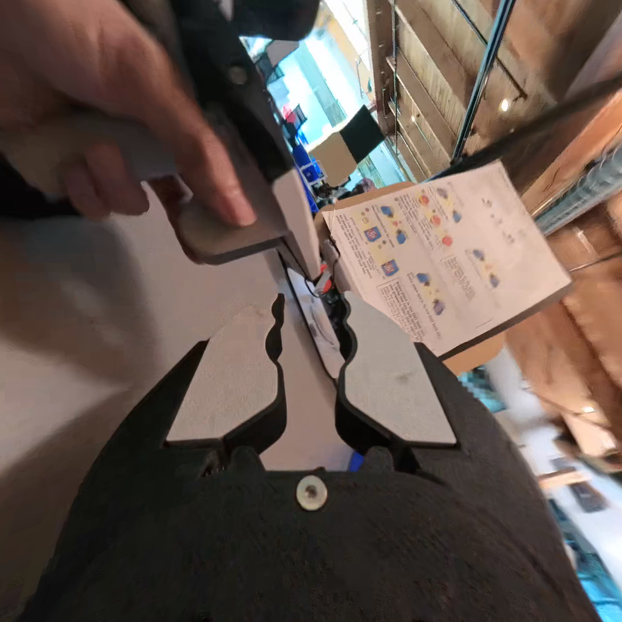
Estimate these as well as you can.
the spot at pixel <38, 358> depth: 10.9 centimeters.
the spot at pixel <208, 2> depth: 9.4 centimeters.
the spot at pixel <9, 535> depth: 8.3 centimeters.
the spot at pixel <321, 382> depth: 40.0 centimeters.
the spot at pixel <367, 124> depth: 173.0 centimeters.
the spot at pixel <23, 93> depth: 9.3 centimeters.
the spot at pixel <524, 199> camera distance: 322.2 centimeters.
